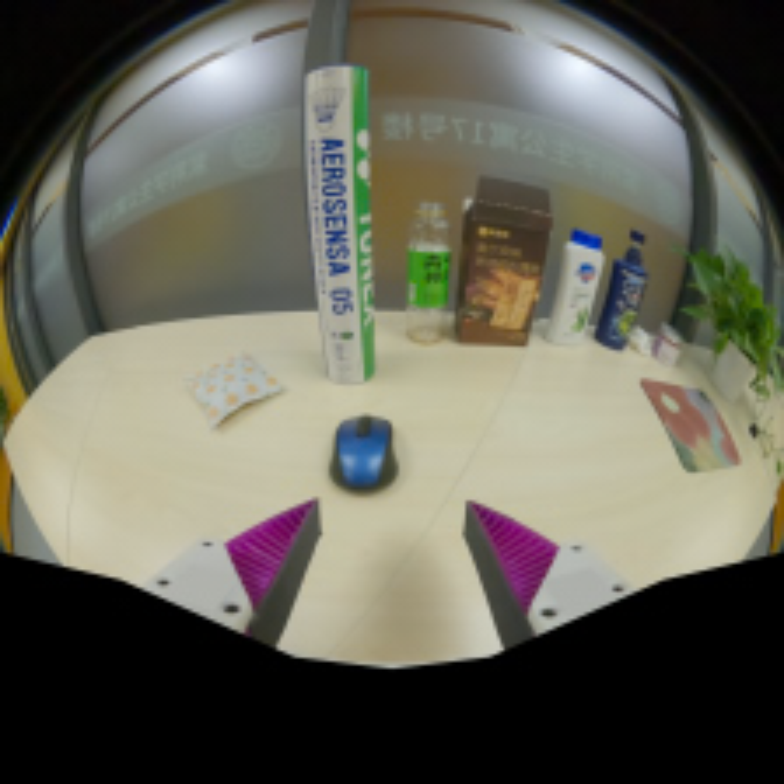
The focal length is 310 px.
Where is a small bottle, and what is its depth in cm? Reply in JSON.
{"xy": [428, 253], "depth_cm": 37.7}
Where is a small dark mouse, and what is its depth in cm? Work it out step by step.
Position in the image: (362, 460)
Endpoints: (334, 453), (393, 453)
Size in the image = 393 − 334 = 59 px
Real size ≈ 5.3 cm
Distance = focal length × real size ÷ size in the image = 310 × 5.3 ÷ 59 = 27.8 cm
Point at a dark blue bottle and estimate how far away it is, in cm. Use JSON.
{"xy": [628, 285], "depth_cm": 38.8}
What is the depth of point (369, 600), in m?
0.190
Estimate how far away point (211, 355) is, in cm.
45.5
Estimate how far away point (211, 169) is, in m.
0.445
